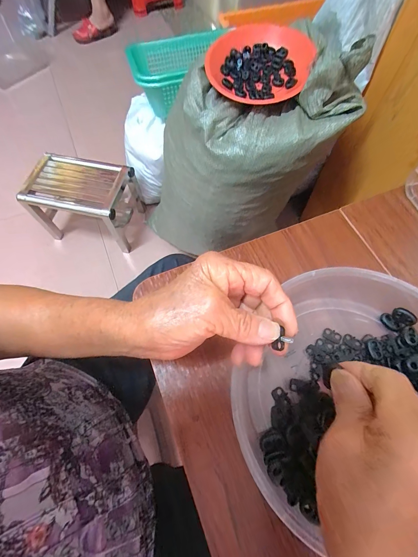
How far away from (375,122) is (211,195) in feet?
1.261

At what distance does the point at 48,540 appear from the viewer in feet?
0.573

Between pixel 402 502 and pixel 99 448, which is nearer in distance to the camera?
pixel 402 502

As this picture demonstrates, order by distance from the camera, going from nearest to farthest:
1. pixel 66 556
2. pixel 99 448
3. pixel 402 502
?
1. pixel 402 502
2. pixel 66 556
3. pixel 99 448

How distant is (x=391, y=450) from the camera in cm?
13.9

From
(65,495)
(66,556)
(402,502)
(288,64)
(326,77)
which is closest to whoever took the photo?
(402,502)

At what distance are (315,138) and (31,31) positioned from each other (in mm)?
2120

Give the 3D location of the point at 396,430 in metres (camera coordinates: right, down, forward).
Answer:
(0.101, 0.082, 0.143)

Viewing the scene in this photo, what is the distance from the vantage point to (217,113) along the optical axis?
0.470 metres

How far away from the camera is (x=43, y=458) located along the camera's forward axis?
7.98 inches

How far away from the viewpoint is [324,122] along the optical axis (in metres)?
0.447

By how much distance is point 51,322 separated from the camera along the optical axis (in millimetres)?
221

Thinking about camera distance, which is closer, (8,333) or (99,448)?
(8,333)

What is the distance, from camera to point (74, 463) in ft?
0.735

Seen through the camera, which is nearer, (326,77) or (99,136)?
(326,77)

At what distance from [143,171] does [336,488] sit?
0.900 meters

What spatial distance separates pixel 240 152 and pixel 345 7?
34.1 centimetres

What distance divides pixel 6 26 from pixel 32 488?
2236 mm

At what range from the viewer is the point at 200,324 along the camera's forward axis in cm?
17.3

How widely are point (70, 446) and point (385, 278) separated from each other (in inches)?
13.30

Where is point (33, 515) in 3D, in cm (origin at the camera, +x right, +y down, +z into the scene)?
(-12.0, 16.1, 18.0)

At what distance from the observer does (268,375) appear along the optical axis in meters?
0.265

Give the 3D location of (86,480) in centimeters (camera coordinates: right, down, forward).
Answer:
(-10.2, 16.8, 21.9)
